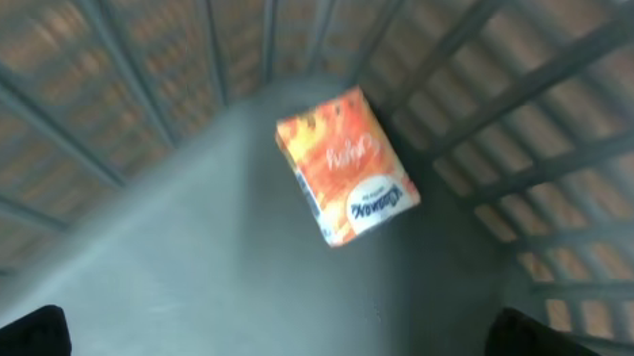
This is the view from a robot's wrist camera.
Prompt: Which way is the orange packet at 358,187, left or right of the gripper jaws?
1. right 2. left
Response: 1. right

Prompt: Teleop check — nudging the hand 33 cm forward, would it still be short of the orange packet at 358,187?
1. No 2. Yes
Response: 1. No

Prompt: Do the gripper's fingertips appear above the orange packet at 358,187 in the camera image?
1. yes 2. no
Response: 2. no

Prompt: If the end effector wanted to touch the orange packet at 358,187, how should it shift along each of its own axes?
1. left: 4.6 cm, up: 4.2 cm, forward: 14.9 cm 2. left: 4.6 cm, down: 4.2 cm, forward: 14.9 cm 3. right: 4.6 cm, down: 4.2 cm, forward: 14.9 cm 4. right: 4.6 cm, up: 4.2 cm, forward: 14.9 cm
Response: 3. right: 4.6 cm, down: 4.2 cm, forward: 14.9 cm

